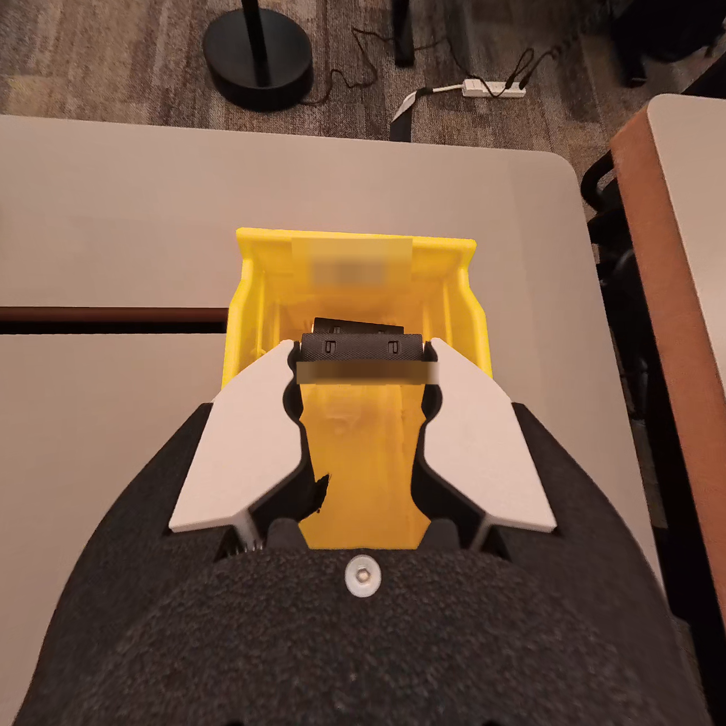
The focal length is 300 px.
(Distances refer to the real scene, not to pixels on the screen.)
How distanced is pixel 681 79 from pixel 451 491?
7.648 feet

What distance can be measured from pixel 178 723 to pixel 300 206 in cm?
27.4

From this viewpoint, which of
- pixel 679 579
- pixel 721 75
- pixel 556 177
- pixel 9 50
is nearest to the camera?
pixel 679 579

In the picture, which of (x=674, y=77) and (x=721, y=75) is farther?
(x=674, y=77)

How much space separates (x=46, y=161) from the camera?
0.233m

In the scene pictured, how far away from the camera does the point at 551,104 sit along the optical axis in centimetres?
125.8

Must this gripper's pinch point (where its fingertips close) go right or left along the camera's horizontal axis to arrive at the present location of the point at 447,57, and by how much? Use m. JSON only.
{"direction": "right", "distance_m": 0.347}

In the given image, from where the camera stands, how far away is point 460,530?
67mm

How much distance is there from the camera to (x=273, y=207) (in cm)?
24.6

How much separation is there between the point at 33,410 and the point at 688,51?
8.104ft

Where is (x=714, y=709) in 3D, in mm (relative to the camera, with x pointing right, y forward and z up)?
(241, 209, -237)

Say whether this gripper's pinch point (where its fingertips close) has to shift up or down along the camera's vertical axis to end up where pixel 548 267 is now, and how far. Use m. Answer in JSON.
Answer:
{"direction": "up", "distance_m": 0.074}

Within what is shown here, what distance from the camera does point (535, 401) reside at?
0.236 meters

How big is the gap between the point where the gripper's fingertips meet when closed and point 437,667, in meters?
0.115

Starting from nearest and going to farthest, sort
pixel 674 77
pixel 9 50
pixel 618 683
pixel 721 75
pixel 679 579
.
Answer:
pixel 618 683 → pixel 679 579 → pixel 721 75 → pixel 9 50 → pixel 674 77

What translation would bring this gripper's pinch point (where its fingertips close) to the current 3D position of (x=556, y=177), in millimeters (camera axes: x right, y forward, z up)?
(180, 139, 164)

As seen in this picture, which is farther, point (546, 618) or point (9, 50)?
point (9, 50)

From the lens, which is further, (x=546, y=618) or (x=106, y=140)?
(x=106, y=140)

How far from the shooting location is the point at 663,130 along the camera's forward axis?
231 millimetres

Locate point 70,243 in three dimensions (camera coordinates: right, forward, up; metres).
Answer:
(-0.213, 0.222, 0.087)

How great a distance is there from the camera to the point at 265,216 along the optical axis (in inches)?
9.60

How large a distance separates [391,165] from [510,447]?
0.271 metres

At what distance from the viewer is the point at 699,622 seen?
0.707 feet

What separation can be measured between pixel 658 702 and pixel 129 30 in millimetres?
1861

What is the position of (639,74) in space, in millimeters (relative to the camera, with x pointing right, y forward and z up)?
(1189, 1309, 1240)

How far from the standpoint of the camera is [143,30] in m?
1.109

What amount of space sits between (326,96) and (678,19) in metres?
1.473
